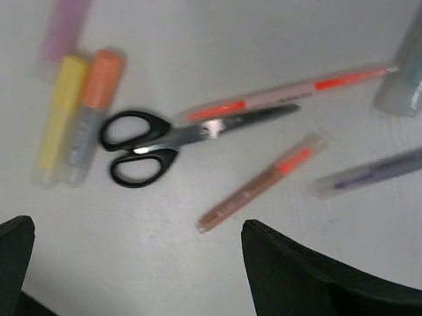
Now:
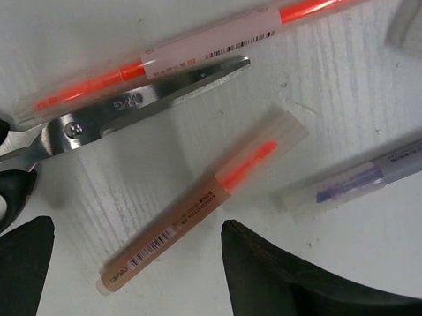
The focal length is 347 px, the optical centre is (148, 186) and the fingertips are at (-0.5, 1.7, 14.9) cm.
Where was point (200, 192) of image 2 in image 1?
[266, 173]
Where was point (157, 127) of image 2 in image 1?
[248, 136]
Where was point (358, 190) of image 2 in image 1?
[360, 184]
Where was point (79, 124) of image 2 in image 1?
[207, 128]
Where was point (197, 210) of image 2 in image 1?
[263, 183]
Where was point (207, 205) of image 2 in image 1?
[269, 180]
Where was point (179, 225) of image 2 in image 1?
[251, 190]
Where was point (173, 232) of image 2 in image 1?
[247, 194]
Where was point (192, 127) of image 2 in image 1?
[266, 137]
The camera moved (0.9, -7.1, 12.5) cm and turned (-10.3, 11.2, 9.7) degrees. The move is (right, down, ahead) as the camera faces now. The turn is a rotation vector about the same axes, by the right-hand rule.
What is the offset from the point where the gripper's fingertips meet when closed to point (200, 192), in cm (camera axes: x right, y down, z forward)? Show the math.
Match in image 1: (266, 173)
Lens distortion: small
Without the rotation = (266, 173) rotated by (10.3, -11.2, -9.7) degrees = (187, 98)
Disparity in y = 98 - 192 = -94 px
Pixels from centre = 98 - 186 = -88 px
Depth = (focal length * move down - pixels from centre * move ahead) / disparity = (347 * (-7.1) - (-88) * 12.5) / (-94) = (-2463.7 - (-1100)) / (-94) = -1363.7 / (-94) = 14.5 cm
Right of the camera = (x - centre x) * depth / focal length = (200 - 148) * 14.5 / 347 = 2.2 cm
Down from the camera = (y - centre y) * depth / focal length = (192 - 186) * 14.5 / 347 = 0.3 cm
From the fingertips = (right, down, depth) - fingertips = (2.2, 0.3, 14.5) - (-0.5, 1.7, 14.9) = (2.7, -1.4, -0.4) cm
Between the fingers? maybe
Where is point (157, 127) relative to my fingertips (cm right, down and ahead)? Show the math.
Match in image 1: (248, 136)
Lens distortion: small
Without the rotation = (248, 136) rotated by (10.3, -11.2, -9.7) degrees = (165, 62)
Disparity in y = 62 - 127 = -65 px
Pixels from centre = 62 - 186 = -124 px
Depth = (focal length * move down - pixels from centre * move ahead) / disparity = (347 * (-7.1) - (-124) * 12.5) / (-65) = (-2463.7 - (-1550)) / (-65) = -913.7 / (-65) = 14.1 cm
Right of the camera = (x - centre x) * depth / focal length = (157 - 148) * 14.1 / 347 = 0.4 cm
Down from the camera = (y - centre y) * depth / focal length = (127 - 186) * 14.1 / 347 = -2.4 cm
From the fingertips = (right, down, depth) - fingertips = (0.4, -2.4, 14.1) - (-0.5, 1.7, 14.9) = (0.9, -4.1, -0.8) cm
Between the fingers? no
